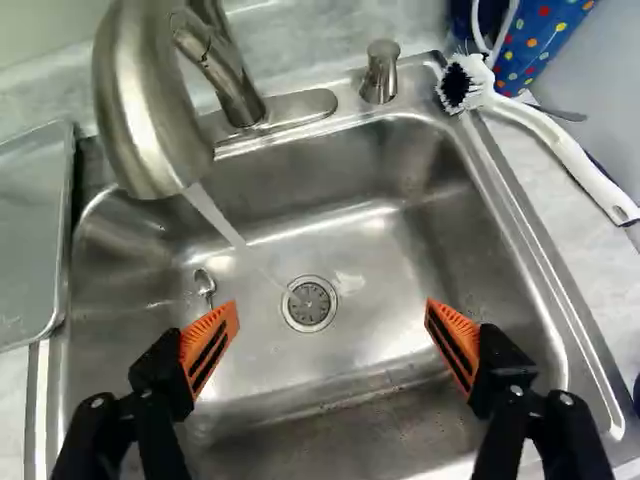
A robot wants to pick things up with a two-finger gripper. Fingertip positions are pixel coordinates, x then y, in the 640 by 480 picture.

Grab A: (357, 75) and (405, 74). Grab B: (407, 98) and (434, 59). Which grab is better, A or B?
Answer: A

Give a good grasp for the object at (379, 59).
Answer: [[358, 72], [405, 74]]

